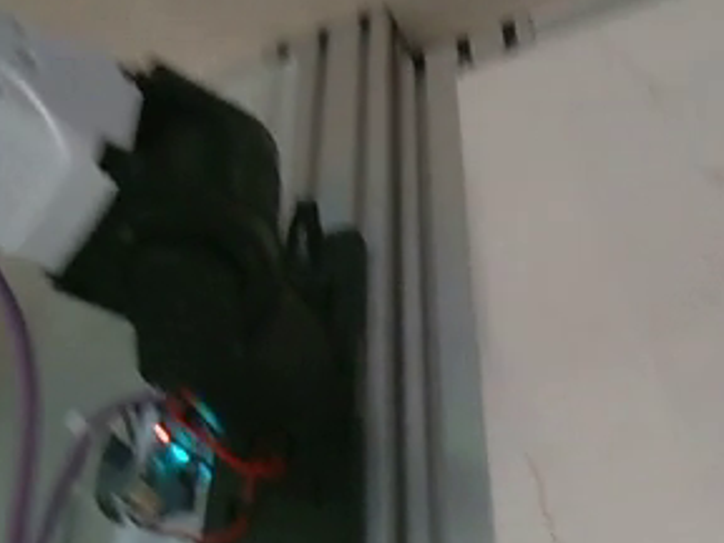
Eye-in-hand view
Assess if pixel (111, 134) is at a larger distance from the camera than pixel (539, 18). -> Nope.
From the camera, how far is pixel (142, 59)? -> 69.2 cm.
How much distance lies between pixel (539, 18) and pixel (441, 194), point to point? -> 17.1 cm.
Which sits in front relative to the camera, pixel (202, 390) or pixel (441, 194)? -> Pixel (202, 390).
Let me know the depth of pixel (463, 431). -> 39.3 cm.
